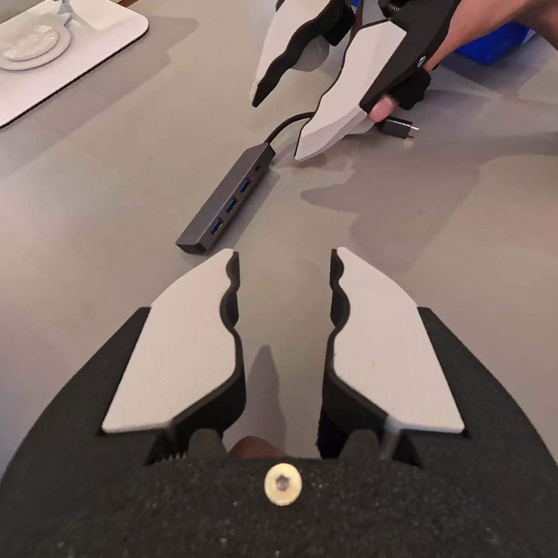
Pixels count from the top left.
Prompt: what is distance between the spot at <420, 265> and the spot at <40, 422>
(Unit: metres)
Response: About 0.208 m.

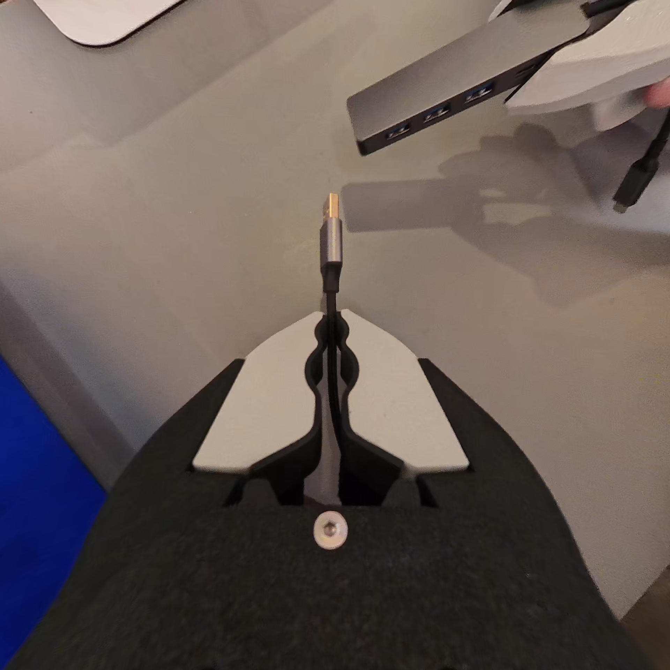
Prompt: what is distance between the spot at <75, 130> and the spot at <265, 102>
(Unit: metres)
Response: About 0.130 m.

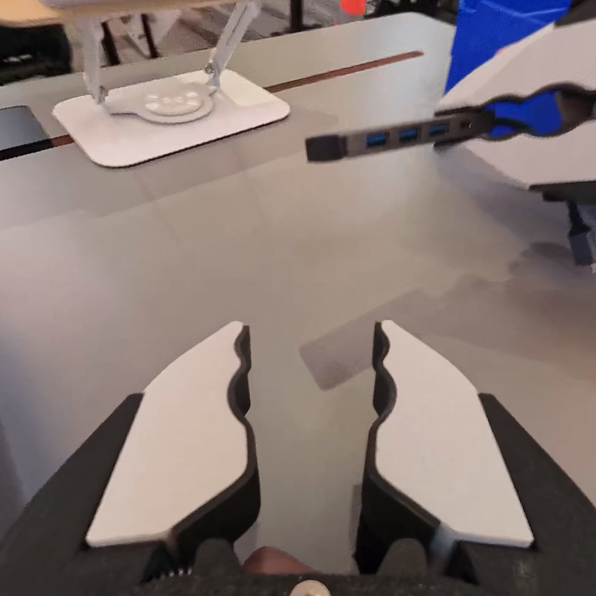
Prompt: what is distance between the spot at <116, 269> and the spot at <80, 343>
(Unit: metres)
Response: About 0.069 m.

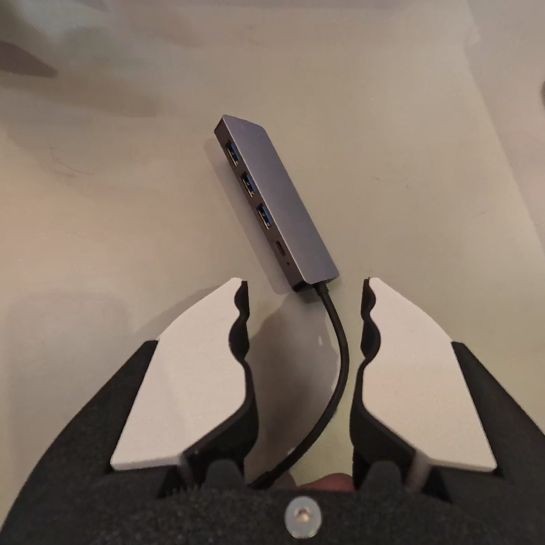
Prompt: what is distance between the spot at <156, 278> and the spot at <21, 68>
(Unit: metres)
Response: About 0.139 m.

